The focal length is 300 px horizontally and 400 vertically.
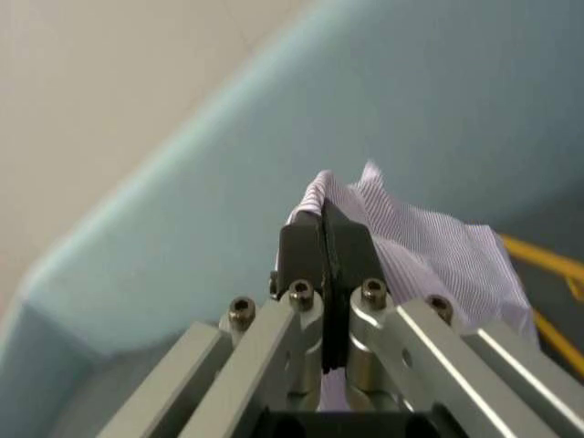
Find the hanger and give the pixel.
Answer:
(548, 265)

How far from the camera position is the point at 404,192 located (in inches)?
20.98

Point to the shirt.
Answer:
(411, 242)

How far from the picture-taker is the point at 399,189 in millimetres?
534
